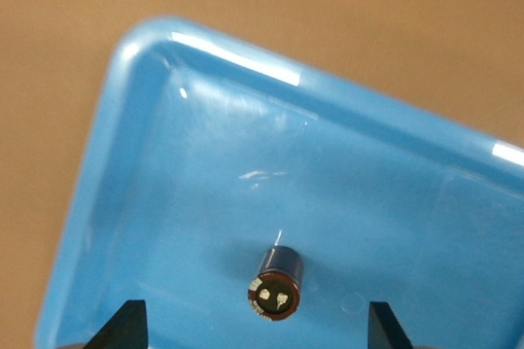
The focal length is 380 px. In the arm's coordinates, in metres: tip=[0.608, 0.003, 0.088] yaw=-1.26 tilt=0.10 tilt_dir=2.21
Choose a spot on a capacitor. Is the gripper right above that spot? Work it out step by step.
Capacitor: at (274, 288)
Spot straight below the gripper: (271, 278)
Gap right in the picture ≈ 0.003 m
Gap up in the picture ≈ -0.005 m
Picture right, in the arm's axes = (cos(yaw), sin(yaw)) = (cos(-1.26), sin(-1.26)) = (0.306, -0.952)
Picture up, in the arm's axes = (-sin(yaw), cos(yaw)) = (0.952, 0.306)
Move = gap right × picture right + gap up × picture up = 0.003 × (0.306, -0.952) + (-0.005) × (0.952, 0.306) = (-0.004, -0.004) m
Target = tip + move = (0.608, 0.003) + (-0.004, -0.004) = (0.604, -0.001) m
Length of the move = √((-0.004)² + (-0.004)²) = 0.006 m
Lined up (within 0.02 m)? 0.006 < 0.02, so yes
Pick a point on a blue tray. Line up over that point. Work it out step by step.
Blue tray: at (229, 147)
Spot straight below the gripper: (271, 278)
Gap right in the picture ≈ -0.031 m
Gap up in the picture ≈ 0.074 m
Picture right, in the arm's axes = (cos(yaw), sin(yaw)) = (cos(-1.26), sin(-1.26)) = (0.306, -0.952)
Picture up, in the arm's axes = (-sin(yaw), cos(yaw)) = (0.952, 0.306)
Move = gap right × picture right + gap up × picture up = -0.031 × (0.306, -0.952) + 0.074 × (0.952, 0.306) = (0.061, 0.052) m
Target = tip + move = (0.608, 0.003) + (0.061, 0.052) = (0.669, 0.055) m
Length of the move = √(0.061² + 0.052²) = 0.080 m
Lined up to begin with (within 0.02 m)? 0.080 ≥ 0.02, so no
